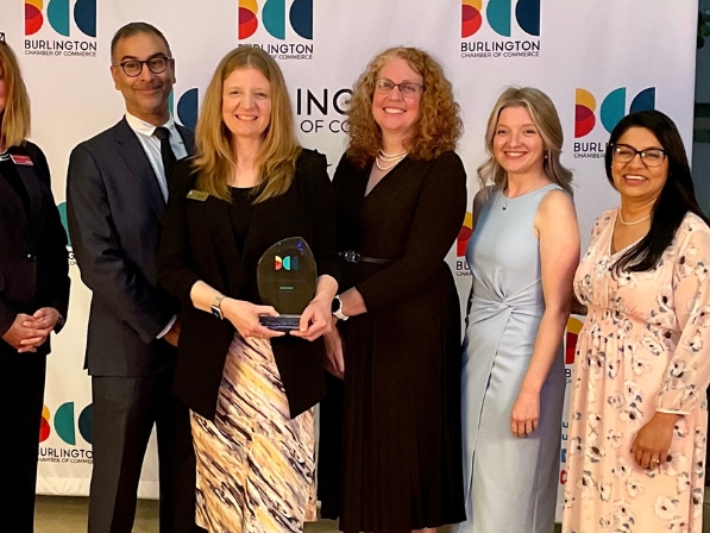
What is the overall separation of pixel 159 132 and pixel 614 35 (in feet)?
6.56

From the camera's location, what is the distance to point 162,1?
444 centimetres

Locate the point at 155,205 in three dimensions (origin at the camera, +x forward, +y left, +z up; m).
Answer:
(3.21, 0.61, 0.19)

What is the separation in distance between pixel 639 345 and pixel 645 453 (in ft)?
0.92

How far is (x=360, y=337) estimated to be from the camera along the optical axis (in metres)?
3.02

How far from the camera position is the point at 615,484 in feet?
9.46

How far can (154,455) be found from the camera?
473cm

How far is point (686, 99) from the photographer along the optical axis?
430 centimetres

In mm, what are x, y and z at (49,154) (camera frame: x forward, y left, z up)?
(4495, 1327, 489)

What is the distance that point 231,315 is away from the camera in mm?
2724

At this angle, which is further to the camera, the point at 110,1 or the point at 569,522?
the point at 110,1

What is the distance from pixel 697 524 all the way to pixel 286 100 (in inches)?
61.7

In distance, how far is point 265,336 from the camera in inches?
107

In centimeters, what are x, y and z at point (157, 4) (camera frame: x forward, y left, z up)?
(444, 84, 112)

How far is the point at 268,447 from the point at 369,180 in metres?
0.84

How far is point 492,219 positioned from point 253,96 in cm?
79

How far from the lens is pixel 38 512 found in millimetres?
4732

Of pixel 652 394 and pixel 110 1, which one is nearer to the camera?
pixel 652 394

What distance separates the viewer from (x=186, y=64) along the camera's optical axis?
4.46 metres

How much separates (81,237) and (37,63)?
1624mm

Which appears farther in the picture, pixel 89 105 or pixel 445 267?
pixel 89 105
